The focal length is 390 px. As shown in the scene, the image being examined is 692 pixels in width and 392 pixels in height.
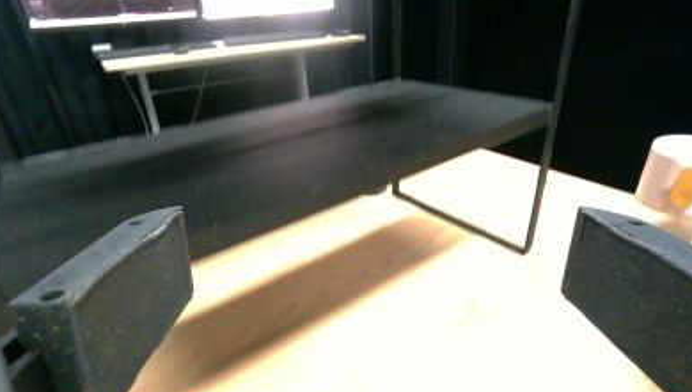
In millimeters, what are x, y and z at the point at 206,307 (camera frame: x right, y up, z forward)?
(-113, -91, 309)

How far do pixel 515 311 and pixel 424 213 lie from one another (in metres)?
0.161

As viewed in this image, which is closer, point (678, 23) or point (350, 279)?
point (350, 279)

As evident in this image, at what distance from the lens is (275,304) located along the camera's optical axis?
30.9cm

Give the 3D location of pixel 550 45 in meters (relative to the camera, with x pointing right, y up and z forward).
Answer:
(0.587, 0.432, 1.114)

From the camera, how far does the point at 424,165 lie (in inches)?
8.84

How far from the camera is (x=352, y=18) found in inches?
74.52

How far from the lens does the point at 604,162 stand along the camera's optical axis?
105.4 centimetres

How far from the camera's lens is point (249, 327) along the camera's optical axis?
288 mm

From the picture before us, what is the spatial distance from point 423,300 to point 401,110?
0.494 ft

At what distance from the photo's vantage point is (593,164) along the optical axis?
1.079m

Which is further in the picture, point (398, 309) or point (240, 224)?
point (398, 309)

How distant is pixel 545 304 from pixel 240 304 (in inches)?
9.39

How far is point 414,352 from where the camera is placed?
0.258 meters

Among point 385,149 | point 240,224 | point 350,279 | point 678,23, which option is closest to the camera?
point 240,224

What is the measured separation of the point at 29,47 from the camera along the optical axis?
148.6cm

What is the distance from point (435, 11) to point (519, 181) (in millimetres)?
1116

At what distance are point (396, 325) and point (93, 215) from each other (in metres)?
0.205

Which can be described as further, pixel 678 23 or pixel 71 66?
pixel 71 66

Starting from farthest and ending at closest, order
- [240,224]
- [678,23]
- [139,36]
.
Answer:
[139,36], [678,23], [240,224]

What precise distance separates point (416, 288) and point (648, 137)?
95.6cm

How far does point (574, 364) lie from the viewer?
24.5 cm

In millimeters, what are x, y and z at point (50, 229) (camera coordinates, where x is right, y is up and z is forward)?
(-129, -15, 164)
